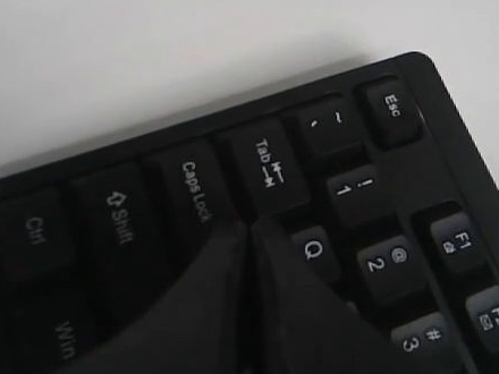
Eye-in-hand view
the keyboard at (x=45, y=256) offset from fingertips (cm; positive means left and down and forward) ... (4.5, -0.3, 0.8)
